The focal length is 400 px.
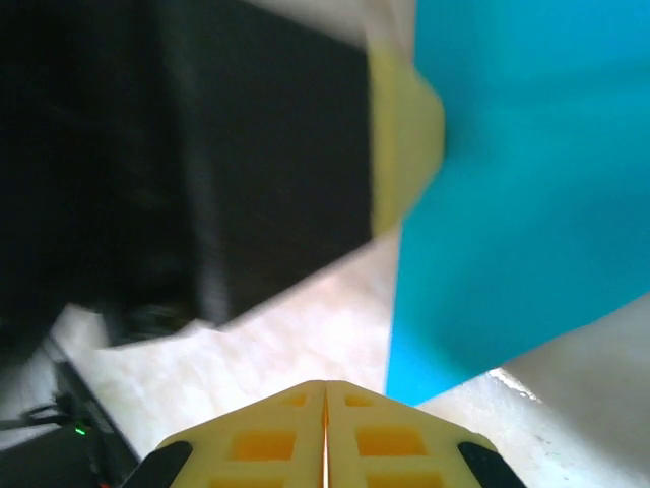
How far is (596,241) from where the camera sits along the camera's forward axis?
8.4 centimetres

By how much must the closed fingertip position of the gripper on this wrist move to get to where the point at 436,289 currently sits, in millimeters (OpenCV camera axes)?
(30, -24, 18)

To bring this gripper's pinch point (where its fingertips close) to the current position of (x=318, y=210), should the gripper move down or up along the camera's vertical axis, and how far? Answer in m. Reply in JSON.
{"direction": "up", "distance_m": 0.041}

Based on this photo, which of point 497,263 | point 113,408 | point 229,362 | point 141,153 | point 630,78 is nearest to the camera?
point 141,153

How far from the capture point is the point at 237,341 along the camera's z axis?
18.1cm

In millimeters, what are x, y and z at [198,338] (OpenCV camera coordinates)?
(-65, 46, 204)

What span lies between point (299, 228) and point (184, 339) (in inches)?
6.85

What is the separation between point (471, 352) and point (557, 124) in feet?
0.195

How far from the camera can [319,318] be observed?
144 mm

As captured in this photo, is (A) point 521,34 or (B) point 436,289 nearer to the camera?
(A) point 521,34

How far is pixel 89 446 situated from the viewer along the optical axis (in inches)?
12.19

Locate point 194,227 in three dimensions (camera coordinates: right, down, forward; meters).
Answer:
(-0.020, -0.003, 0.061)

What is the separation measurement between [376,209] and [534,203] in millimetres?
46

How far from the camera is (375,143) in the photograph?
0.063 metres

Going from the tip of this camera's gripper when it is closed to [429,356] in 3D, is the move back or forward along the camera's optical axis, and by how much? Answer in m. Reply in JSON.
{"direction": "forward", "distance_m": 0.022}

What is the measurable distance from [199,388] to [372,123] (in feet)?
0.624

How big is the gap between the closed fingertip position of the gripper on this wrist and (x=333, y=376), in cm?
5.1

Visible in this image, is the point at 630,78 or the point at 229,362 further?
the point at 229,362

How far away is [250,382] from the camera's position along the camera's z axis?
0.583 ft

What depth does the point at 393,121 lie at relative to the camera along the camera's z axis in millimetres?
64

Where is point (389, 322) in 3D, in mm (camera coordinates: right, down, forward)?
(20, 23, 124)

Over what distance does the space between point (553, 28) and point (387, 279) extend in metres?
0.074

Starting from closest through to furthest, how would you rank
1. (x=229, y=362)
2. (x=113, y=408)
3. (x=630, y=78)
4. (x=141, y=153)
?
(x=141, y=153), (x=630, y=78), (x=229, y=362), (x=113, y=408)

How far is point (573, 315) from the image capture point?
8.9 cm

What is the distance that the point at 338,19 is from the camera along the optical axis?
0.403ft

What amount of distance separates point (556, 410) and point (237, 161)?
3.63 inches
